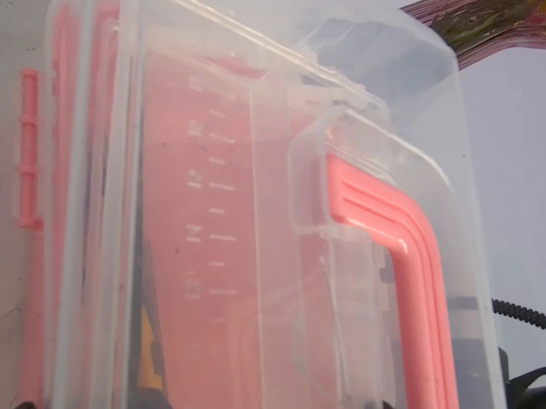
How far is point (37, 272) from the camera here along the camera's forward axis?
0.137m

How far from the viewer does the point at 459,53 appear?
1.211ft

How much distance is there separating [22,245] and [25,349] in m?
0.042

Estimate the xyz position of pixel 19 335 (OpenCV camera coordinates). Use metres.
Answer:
(-0.108, 0.053, 0.127)

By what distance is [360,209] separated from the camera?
11.2cm

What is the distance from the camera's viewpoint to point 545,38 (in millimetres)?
349

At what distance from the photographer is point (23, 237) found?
0.135m

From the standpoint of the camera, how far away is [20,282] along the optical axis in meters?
0.131

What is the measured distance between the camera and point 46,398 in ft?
0.280

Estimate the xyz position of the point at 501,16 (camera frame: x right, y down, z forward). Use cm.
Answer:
(18.9, -14.9, 34.7)

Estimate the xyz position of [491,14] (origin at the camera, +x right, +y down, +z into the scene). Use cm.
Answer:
(18.2, -15.2, 35.0)

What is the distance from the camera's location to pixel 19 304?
0.129 meters

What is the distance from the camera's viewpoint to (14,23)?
0.145m
